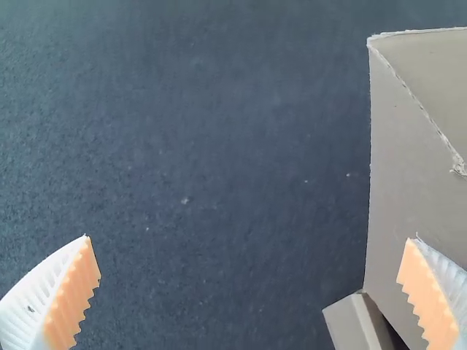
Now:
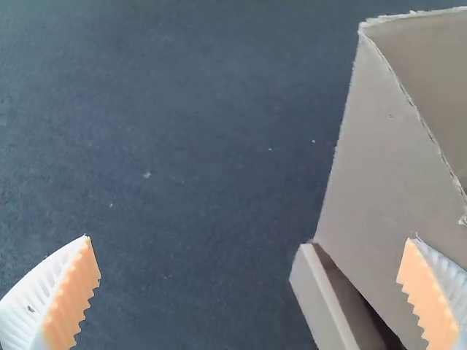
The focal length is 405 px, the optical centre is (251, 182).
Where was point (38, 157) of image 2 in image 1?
[65, 173]
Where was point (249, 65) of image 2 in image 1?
[282, 91]
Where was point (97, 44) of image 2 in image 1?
[127, 61]
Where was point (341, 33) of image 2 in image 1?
hidden
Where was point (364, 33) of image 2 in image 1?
moved
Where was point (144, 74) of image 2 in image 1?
[176, 95]
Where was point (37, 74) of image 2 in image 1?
[63, 86]
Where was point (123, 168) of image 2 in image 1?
[155, 191]
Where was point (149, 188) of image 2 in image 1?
[182, 212]
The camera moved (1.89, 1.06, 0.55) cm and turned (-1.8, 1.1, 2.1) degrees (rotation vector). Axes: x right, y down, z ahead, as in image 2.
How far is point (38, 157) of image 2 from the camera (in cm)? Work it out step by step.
Same point in image 1: (65, 173)
Lens distortion: too large to triangulate
Depth ≈ 29.8 cm
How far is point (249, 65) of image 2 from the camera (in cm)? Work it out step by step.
Same point in image 1: (282, 91)
Lens distortion: too large to triangulate
Depth ≈ 33.4 cm
